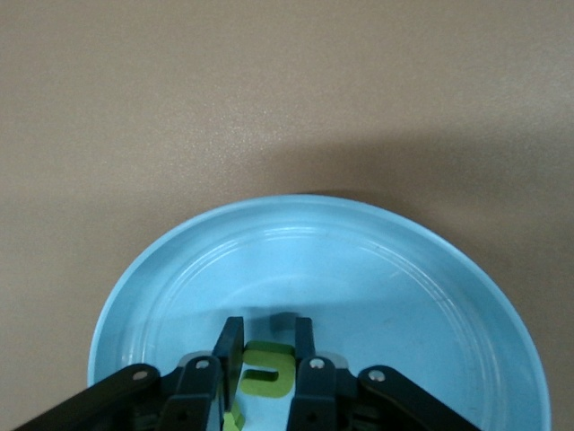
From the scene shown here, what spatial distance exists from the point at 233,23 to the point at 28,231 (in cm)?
15.0

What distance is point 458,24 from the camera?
0.458ft

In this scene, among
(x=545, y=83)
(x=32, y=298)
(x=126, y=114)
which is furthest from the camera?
(x=32, y=298)

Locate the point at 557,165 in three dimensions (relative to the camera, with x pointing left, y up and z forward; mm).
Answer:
(-111, 22, 143)

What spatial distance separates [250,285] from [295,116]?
8.1cm

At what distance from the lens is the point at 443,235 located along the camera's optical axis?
0.154 metres

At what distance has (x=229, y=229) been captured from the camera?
15.3 centimetres

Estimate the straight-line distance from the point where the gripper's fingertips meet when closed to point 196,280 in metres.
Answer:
0.048

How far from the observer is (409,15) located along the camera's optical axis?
14.1 cm

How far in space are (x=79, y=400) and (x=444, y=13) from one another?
186 millimetres

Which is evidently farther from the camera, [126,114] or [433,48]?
[126,114]

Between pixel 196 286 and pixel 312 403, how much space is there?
0.308 ft

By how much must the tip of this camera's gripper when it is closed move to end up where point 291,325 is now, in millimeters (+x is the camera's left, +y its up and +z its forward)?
(-11, 11, 3)

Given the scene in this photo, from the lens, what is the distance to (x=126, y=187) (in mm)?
171

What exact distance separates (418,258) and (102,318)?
14.1cm

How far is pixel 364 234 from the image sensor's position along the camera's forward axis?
147mm

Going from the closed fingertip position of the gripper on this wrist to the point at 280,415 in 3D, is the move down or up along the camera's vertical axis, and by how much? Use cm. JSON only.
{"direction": "down", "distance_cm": 3.8}

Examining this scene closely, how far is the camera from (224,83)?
0.156 m

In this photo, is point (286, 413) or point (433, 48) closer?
point (433, 48)

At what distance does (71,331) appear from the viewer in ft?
0.624

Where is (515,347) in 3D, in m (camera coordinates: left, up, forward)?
(-0.088, -0.050, 0.135)

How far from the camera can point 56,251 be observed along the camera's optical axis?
183mm

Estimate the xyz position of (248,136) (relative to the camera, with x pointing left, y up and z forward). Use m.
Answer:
(0.019, 0.038, 0.159)

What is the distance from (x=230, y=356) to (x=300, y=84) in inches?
4.54

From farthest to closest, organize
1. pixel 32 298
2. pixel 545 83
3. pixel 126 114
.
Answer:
1. pixel 32 298
2. pixel 126 114
3. pixel 545 83

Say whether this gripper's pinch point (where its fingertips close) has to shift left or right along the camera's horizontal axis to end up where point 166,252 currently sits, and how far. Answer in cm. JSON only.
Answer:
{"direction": "left", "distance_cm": 4.4}
